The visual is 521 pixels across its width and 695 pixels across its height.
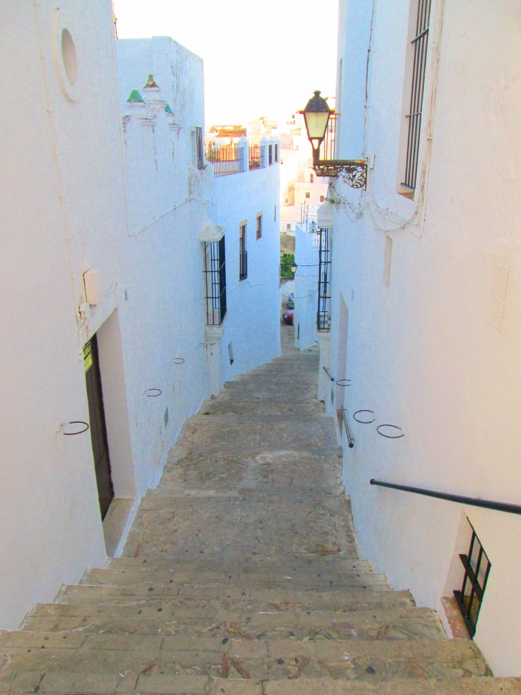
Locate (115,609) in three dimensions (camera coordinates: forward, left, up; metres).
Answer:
(3.66, 0.94, -1.71)

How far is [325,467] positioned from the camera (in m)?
7.79

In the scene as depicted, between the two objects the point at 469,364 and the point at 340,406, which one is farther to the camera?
the point at 340,406

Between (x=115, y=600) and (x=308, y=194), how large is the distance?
4484 cm

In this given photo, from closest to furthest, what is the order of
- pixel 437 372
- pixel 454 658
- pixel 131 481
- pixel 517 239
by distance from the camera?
pixel 517 239 < pixel 454 658 < pixel 437 372 < pixel 131 481

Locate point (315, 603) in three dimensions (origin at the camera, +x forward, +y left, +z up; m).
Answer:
(3.92, -0.39, -1.78)

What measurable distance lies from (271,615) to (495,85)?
3.27 metres

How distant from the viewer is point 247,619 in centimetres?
353

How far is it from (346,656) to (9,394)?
90.5 inches

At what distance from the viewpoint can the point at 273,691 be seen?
2533mm

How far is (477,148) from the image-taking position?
290cm

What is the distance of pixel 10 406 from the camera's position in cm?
312

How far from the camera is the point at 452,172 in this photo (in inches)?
130

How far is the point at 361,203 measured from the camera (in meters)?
6.83

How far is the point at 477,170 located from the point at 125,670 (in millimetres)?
3109

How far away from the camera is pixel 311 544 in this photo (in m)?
5.83

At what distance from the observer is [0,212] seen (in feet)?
9.82

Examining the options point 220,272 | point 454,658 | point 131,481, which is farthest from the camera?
point 220,272

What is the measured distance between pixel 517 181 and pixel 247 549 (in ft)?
14.5

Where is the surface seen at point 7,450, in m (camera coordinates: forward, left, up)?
(3.09, 1.39, -0.57)

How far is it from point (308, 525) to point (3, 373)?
4048 millimetres

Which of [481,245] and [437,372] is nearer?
[481,245]

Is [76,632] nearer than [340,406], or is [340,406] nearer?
[76,632]
